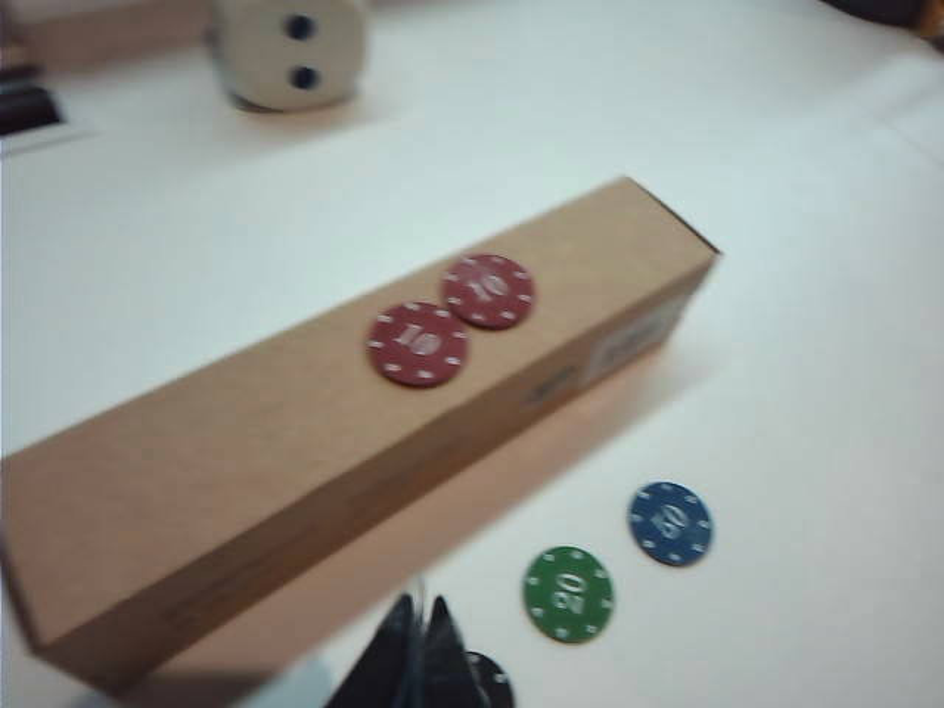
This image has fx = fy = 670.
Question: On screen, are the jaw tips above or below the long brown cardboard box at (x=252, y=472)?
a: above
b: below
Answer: b

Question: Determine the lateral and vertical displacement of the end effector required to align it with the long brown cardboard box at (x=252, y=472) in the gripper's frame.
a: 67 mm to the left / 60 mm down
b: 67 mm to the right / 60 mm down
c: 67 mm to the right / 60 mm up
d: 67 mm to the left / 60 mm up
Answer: a

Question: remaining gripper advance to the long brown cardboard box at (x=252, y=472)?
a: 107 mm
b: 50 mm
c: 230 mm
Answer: a

